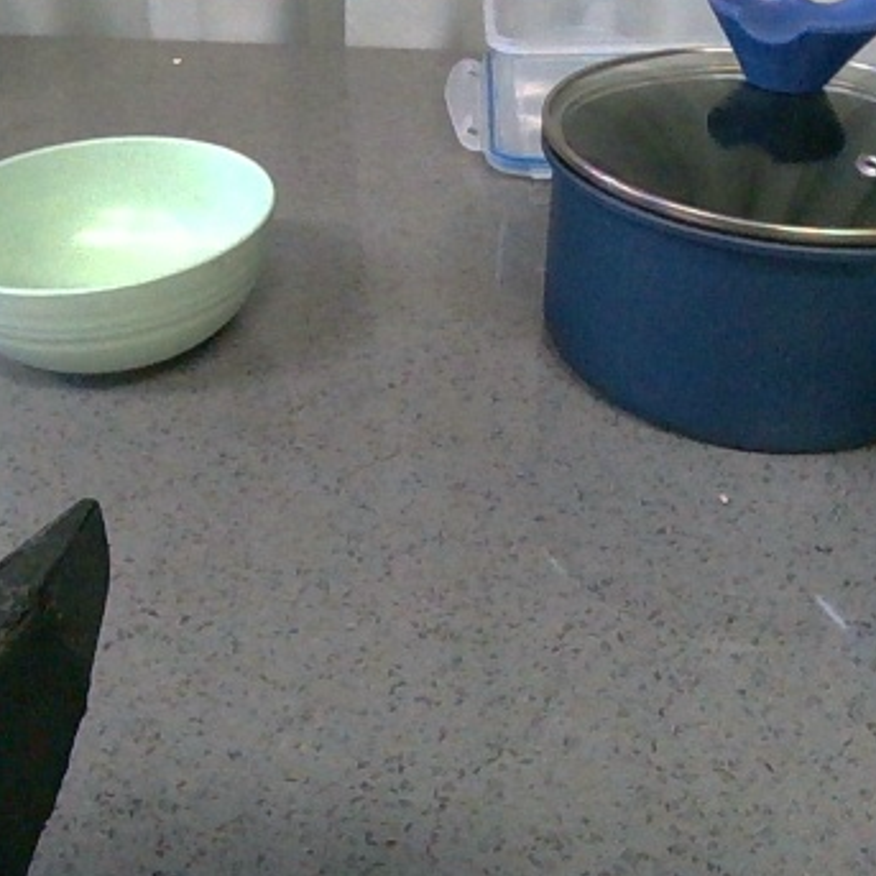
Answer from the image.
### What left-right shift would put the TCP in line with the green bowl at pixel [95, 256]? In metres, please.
0.148 left

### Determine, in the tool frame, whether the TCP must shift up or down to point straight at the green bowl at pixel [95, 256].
down

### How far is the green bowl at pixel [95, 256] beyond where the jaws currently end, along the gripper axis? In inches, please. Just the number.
12.1

